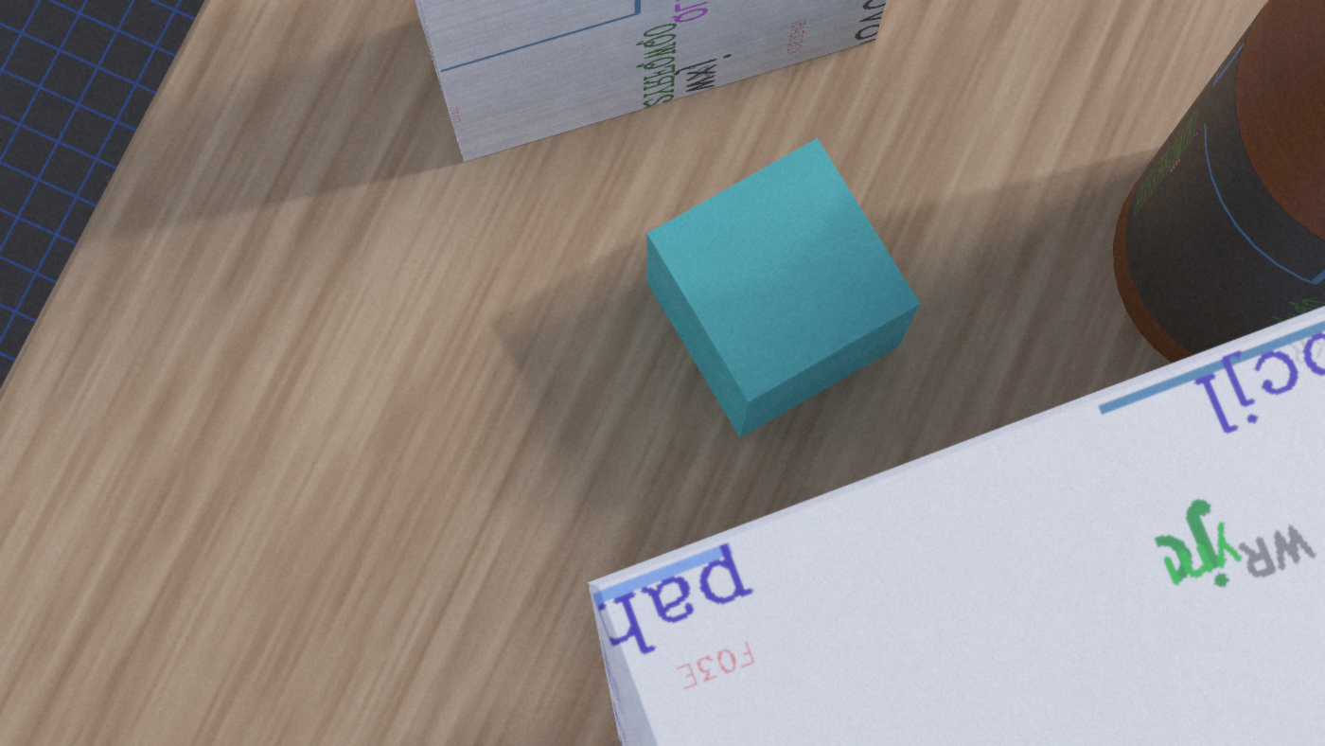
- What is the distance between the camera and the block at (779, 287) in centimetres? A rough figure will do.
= 50
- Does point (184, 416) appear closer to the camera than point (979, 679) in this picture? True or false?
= false
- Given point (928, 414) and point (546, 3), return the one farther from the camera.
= point (928, 414)
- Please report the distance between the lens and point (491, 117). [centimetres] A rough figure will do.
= 52
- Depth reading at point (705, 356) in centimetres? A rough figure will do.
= 51
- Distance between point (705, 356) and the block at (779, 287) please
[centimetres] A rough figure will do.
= 3
